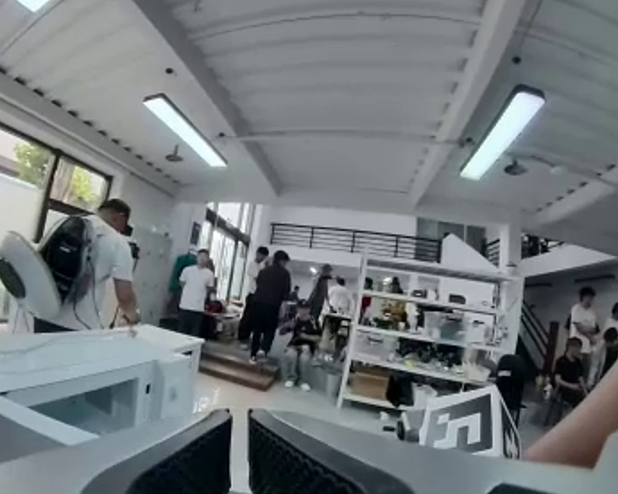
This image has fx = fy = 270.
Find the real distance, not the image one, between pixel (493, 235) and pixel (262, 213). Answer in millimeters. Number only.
5707
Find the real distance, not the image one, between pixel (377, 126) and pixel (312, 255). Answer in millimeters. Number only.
3364
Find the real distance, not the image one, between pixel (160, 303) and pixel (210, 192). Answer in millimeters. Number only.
2060
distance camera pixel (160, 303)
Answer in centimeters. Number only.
383
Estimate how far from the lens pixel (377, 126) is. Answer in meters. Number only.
2.60
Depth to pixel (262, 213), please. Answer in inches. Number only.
212
